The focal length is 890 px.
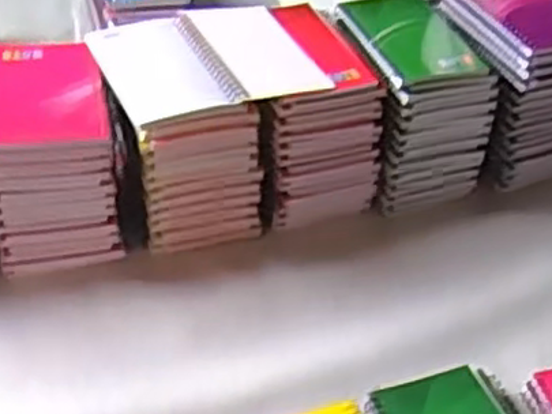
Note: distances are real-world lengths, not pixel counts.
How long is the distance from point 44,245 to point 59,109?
0.104m

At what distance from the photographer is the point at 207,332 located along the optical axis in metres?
0.666

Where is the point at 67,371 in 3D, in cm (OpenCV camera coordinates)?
(-14.6, 11.5, 62.2)

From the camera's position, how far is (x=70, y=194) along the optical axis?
2.136ft

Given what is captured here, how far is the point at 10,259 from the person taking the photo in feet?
2.193

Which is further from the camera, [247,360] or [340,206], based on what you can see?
[340,206]

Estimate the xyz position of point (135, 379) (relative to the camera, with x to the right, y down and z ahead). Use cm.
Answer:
(-9.8, 12.1, 62.3)

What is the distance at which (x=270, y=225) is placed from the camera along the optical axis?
73.7cm

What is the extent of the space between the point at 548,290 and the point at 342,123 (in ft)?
0.705

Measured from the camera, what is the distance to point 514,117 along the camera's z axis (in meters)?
0.753

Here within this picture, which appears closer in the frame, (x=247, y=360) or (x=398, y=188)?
(x=247, y=360)

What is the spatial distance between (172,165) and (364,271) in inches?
7.07

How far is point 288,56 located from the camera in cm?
69.0

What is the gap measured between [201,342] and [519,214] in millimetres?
310

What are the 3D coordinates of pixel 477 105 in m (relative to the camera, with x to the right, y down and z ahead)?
(0.165, -0.083, 0.727)

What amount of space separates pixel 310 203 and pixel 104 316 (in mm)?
192

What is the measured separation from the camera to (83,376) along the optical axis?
0.620m

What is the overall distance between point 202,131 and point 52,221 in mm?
129

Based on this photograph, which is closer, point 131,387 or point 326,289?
point 131,387

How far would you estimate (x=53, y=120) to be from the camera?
63.6 centimetres

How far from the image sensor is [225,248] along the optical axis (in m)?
0.729
